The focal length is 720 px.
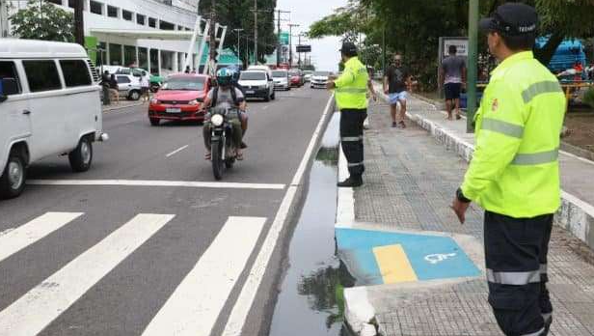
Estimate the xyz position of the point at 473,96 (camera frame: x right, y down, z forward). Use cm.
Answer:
(374, -152, 1535)

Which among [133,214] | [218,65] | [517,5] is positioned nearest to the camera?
[517,5]

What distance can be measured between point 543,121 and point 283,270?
338 centimetres

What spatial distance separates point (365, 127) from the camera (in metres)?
19.5

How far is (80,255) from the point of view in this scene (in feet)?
22.4

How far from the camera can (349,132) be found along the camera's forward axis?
33.1 ft

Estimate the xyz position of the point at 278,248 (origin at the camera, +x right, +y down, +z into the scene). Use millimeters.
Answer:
(-188, 802, 7181)

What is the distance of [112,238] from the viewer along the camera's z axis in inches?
295

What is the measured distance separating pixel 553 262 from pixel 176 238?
3.66 metres

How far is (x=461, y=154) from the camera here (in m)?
13.3

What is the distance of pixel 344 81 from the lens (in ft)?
32.5

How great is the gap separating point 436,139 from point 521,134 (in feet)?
42.3

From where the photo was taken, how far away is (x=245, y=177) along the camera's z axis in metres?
11.5

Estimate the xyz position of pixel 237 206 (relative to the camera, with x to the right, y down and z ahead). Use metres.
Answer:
(-0.76, 0.49, 9.18)

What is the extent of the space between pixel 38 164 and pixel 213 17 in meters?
37.5

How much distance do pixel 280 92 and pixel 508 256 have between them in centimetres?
4662

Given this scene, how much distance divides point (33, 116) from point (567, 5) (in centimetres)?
858

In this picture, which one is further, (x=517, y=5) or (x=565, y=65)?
(x=565, y=65)

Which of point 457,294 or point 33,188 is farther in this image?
point 33,188

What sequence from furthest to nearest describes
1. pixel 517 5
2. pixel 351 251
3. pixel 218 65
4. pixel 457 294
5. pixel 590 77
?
pixel 218 65, pixel 590 77, pixel 351 251, pixel 457 294, pixel 517 5

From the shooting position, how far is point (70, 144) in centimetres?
1128

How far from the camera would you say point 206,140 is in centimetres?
1139

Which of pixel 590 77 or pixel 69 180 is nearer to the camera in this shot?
pixel 69 180
